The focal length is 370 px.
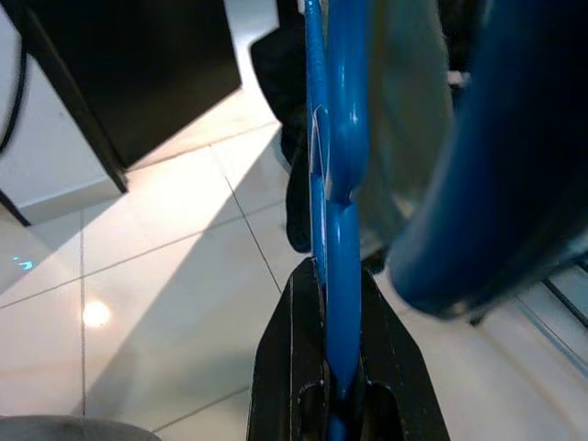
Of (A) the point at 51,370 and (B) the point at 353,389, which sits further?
(A) the point at 51,370

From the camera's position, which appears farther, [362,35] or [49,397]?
[49,397]

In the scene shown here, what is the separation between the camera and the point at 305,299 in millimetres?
81

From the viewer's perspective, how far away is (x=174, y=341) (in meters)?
0.93

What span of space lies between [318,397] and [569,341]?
1.01m

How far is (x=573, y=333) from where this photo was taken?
0.84 meters

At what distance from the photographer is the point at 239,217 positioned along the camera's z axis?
1.18 m

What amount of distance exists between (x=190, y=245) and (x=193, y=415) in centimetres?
47.8

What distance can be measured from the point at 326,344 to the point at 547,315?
1012 millimetres

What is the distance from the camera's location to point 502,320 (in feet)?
2.87

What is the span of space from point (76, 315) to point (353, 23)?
3.766ft

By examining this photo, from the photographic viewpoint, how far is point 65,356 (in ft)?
3.04

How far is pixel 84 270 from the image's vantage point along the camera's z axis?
3.616 feet

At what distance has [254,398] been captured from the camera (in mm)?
64

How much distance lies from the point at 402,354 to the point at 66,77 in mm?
1220

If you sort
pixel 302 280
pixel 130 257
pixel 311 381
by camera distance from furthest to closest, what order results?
pixel 130 257 → pixel 302 280 → pixel 311 381

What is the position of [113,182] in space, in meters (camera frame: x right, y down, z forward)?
(-0.611, -0.118, 1.268)

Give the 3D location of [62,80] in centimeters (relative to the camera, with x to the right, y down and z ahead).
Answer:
(-63.0, -37.4, 101.8)

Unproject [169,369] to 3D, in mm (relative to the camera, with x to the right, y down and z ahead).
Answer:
(-294, 362, 884)

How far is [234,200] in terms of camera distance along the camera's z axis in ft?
4.04

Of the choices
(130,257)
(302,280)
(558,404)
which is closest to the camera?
(302,280)

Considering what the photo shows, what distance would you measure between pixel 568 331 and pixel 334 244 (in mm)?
1019
